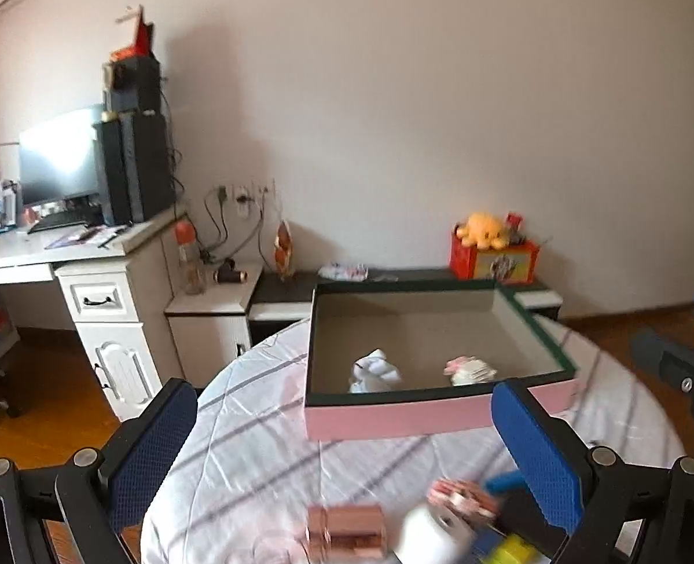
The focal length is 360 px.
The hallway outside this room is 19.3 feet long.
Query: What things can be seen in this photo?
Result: There is an open box on a cloth-covered surface with various small items, a desk with a monitor and dark tower-like boxes, white cabinets, a bottle, cables, and an orange plush toy on a red box.
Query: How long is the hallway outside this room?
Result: The hallway is 19.3 feet long.
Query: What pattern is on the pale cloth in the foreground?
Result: Darker grey stripes
Query: Is the point at [470, 369] at less than 26 in from the camera? Return a boolean.
Result: true
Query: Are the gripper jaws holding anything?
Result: No, the gripper jaws look open and empty.
